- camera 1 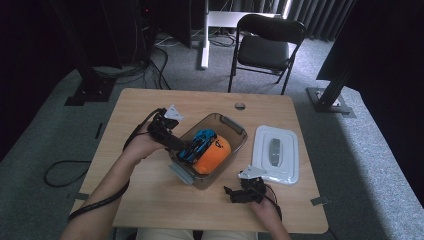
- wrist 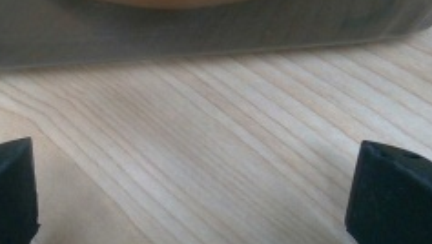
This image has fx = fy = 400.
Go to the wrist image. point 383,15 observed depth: 13 cm
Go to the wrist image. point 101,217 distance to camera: 10 cm
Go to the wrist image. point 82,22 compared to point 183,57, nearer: point 82,22
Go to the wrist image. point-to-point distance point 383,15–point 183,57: 6 cm
